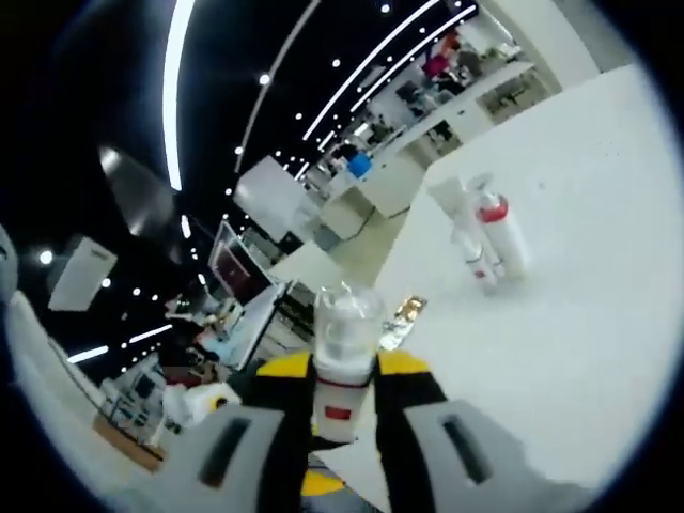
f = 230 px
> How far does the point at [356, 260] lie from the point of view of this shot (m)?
~3.08m
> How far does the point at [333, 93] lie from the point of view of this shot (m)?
~4.15m
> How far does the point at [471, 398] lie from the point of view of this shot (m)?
~0.20m
